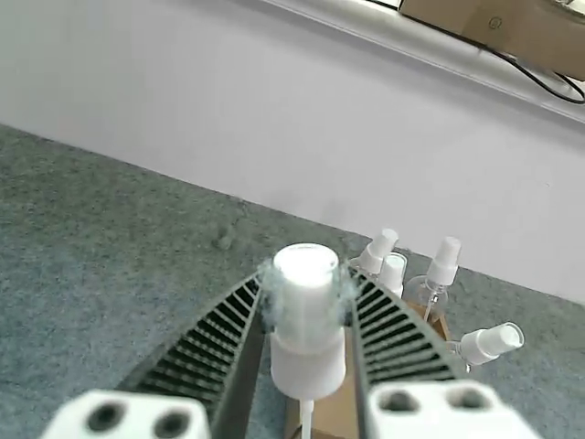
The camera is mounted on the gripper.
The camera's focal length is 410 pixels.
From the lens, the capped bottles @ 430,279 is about 14.3 in away.
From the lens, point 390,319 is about 4.1 in away.
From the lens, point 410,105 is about 17.5 in away.
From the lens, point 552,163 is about 18.5 in away.
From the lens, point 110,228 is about 16.9 in away.
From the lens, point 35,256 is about 14.8 in away.
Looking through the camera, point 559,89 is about 14.6 in away.
